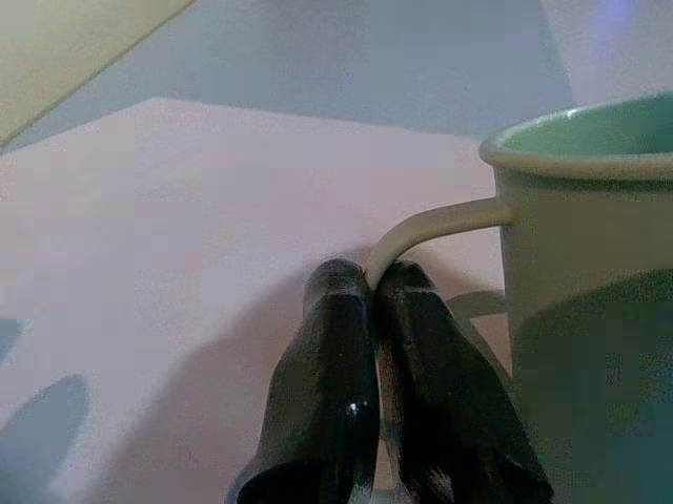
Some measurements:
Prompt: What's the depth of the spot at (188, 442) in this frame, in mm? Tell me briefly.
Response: Seen from the camera, the spot at (188, 442) lies at a depth of 116 millimetres.

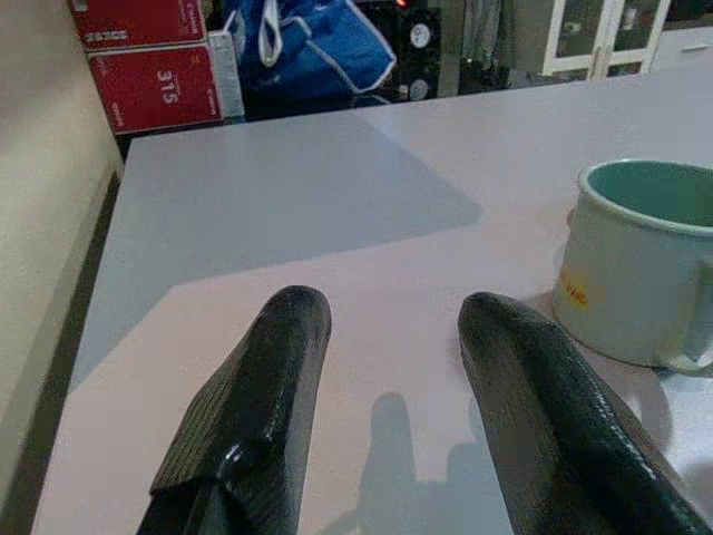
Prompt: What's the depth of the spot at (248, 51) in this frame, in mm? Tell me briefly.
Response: Seen from the camera, the spot at (248, 51) lies at a depth of 678 millimetres.

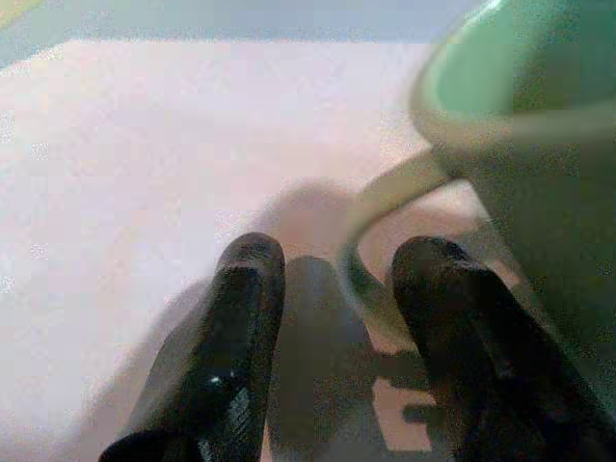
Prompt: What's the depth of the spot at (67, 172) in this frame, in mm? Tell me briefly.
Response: Seen from the camera, the spot at (67, 172) lies at a depth of 159 millimetres.

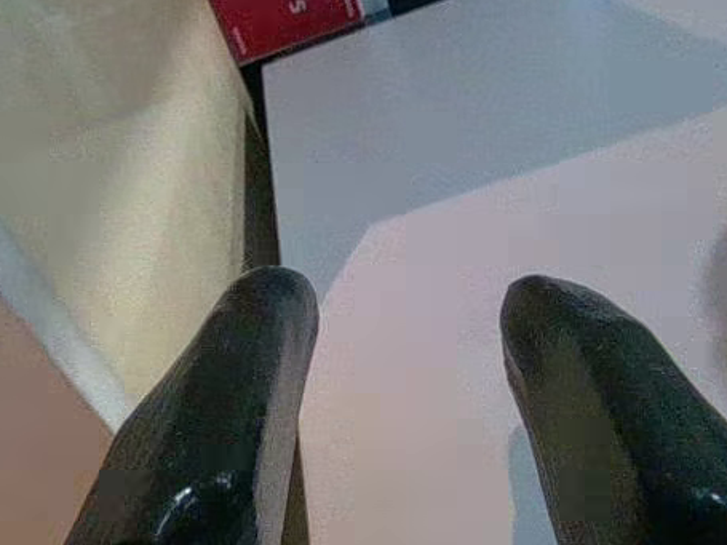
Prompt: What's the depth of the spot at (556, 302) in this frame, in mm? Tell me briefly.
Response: Seen from the camera, the spot at (556, 302) lies at a depth of 86 millimetres.

